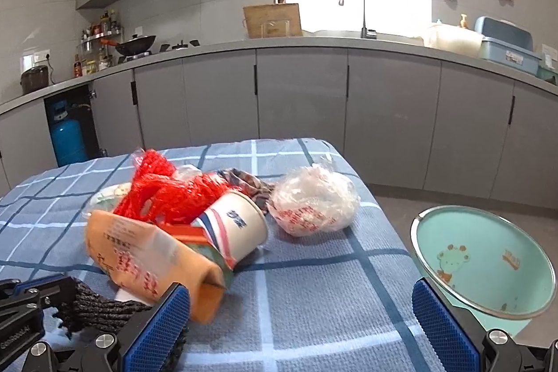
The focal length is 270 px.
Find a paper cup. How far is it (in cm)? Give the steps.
Location: (234, 223)
Opposite edges: (214, 203), (254, 248)
Apparent size = sqrt((254 - 214)**2 + (248 - 203)**2) = 60 px
Physical size ~ 5.8 cm
Depth = focal length * physical size / apparent size = 270 * 5.8 / 60 = 26.1 cm
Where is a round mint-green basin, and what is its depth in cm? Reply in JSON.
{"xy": [487, 265], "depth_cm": 36.4}
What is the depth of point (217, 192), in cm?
30.0
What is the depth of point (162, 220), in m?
0.265
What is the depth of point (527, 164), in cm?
105.5
